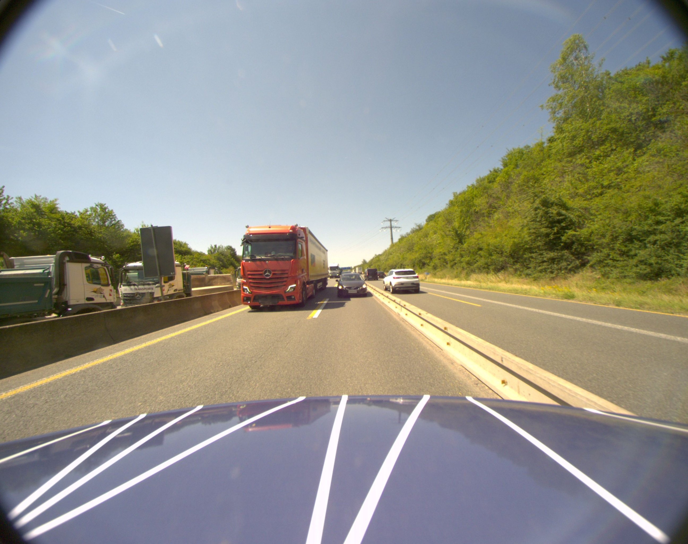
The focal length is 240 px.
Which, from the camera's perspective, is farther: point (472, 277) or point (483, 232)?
point (483, 232)

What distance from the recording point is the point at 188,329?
7.87 meters

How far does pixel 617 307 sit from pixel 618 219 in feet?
19.8

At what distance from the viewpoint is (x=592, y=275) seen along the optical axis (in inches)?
508

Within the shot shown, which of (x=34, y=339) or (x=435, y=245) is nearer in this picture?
(x=34, y=339)

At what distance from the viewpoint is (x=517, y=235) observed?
1711 centimetres

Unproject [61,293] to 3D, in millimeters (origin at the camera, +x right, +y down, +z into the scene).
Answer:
(-9836, 636, 8374)

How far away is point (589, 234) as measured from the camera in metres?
13.5

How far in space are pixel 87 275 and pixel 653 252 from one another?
74.8 feet

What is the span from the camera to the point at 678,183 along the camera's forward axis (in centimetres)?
1179

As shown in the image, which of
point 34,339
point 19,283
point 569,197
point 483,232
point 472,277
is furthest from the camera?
point 483,232

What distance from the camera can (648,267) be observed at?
1032 centimetres

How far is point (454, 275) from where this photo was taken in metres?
27.1

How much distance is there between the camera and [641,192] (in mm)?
12295

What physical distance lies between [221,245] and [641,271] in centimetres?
7602

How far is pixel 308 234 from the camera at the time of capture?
12985 millimetres

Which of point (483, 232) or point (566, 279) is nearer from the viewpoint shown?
point (566, 279)

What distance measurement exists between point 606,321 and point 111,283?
1724 cm

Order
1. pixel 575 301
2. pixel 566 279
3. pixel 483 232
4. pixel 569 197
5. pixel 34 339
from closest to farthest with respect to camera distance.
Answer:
pixel 34 339 < pixel 575 301 < pixel 566 279 < pixel 569 197 < pixel 483 232

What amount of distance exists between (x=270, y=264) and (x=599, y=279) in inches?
641

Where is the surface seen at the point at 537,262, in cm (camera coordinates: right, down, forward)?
(1273, -85, 1605)

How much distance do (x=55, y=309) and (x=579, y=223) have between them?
80.8ft

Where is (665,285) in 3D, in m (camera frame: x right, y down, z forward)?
(12.45, 0.43, 9.40)
